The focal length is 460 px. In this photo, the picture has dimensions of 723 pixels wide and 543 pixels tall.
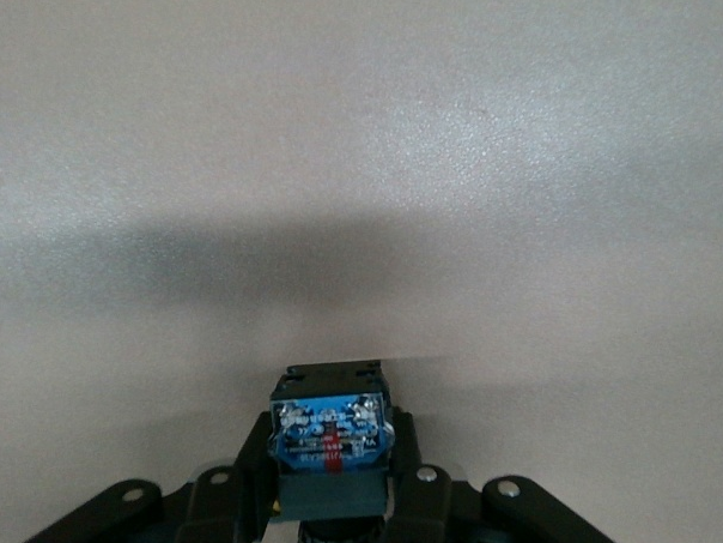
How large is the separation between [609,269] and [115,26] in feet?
0.579

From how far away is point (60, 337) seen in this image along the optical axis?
163 mm

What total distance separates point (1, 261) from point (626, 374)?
0.711 feet

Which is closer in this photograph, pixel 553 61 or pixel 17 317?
pixel 553 61

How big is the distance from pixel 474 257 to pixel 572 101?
57mm

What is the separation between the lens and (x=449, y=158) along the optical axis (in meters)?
0.146

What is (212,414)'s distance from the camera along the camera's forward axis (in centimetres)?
16.4

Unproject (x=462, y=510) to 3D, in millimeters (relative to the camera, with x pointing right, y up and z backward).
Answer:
(24, -56, -109)

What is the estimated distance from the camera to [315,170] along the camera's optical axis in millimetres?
149

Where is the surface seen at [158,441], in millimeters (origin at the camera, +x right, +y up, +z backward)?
(-73, -61, -166)

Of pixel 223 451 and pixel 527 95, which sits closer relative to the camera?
pixel 527 95

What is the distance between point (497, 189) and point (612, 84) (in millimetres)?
47

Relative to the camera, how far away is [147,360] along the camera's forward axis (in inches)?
6.38

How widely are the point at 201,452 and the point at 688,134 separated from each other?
0.193 m

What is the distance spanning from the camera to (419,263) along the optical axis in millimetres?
152

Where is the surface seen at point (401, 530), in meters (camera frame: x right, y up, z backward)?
(0.008, -0.050, -0.089)

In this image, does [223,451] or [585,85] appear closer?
[585,85]

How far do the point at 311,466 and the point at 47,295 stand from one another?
11.0cm

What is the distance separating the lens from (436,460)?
0.531ft

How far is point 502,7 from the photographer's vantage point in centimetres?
13.9

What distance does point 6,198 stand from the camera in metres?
0.156
